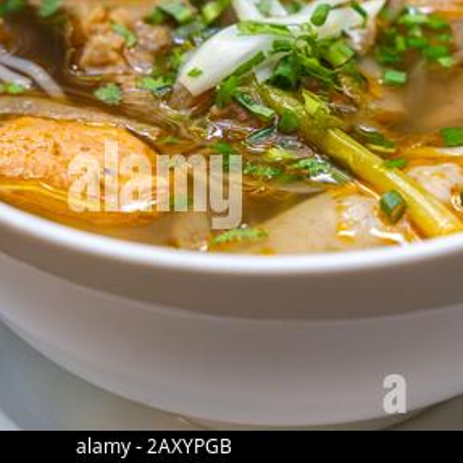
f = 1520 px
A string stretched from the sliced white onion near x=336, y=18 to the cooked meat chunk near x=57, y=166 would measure 88 mm.
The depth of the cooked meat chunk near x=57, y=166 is 364 mm.
